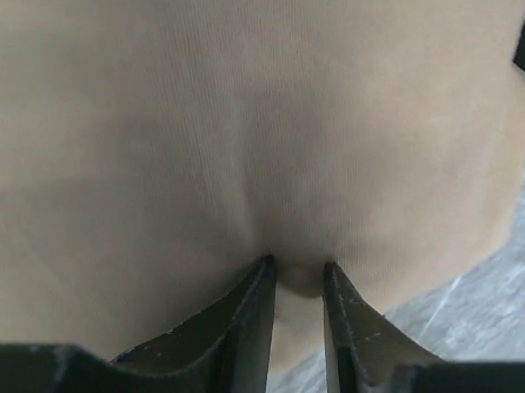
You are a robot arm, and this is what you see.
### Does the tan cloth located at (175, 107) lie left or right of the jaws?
Left.

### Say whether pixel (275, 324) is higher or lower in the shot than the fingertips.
Lower.

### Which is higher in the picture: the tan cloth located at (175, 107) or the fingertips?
The tan cloth located at (175, 107).

